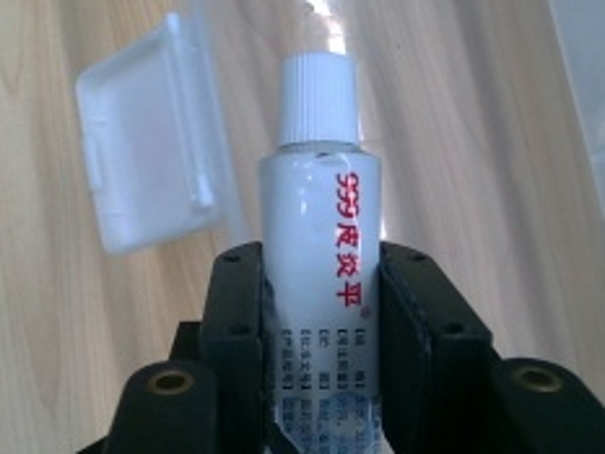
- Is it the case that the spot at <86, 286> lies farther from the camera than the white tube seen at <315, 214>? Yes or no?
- Yes
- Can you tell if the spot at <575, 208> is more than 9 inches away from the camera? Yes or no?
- Yes
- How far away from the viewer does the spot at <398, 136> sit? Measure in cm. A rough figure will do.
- 29 centimeters
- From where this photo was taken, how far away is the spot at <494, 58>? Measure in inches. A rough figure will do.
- 12 inches
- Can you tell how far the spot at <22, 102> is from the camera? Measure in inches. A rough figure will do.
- 10 inches
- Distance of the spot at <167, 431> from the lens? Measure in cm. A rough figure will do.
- 6 centimeters
